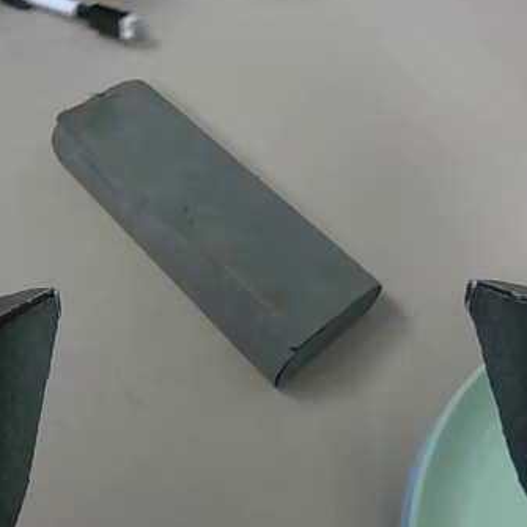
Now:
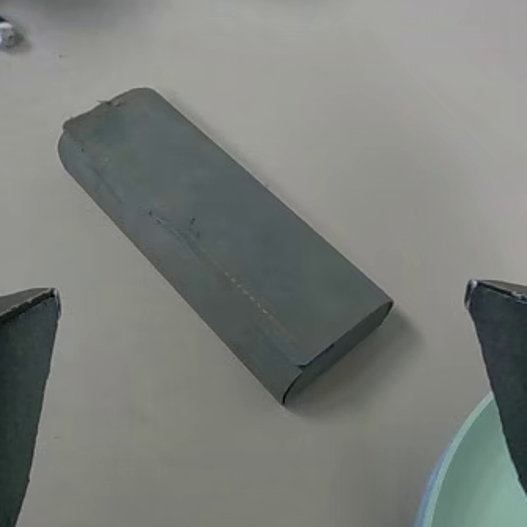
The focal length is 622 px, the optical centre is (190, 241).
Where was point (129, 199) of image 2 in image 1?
[123, 188]
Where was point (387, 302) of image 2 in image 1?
[376, 286]
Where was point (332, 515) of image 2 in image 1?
[325, 494]
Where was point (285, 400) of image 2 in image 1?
[278, 382]
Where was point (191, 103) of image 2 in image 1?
[182, 95]
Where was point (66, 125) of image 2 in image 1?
[60, 117]
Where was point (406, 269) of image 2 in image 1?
[395, 256]
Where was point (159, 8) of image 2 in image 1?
[149, 2]
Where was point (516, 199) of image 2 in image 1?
[502, 186]
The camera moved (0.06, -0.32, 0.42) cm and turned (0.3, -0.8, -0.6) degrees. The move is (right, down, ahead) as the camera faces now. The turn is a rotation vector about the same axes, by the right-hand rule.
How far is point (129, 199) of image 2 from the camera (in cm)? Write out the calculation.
Match in image 1: (123, 188)
Lens distortion: small
With the camera's turn undone = (123, 188) rotated by (-0.3, 0.8, 0.6) degrees = (132, 191)
Shift in y = 191 - 199 = -8 px, too small to triangulate
Depth ~ 24.2 cm
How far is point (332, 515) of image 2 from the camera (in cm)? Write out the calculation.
Match in image 1: (325, 494)
Lens distortion: small
With the camera's turn undone = (325, 494) rotated by (-0.3, 0.8, 0.6) degrees = (332, 500)
Shift in y = 500 - 515 = -15 px
Pixels from centre = 500 - 241 = 259 px
Depth = (focal length * move down - pixels from centre * move ahead) / shift = (622 * (-0.32) - 259 * 0.42) / (-15) = (-199.04 - 108.78) / (-15) = -307.82 / (-15) = 20.5 cm
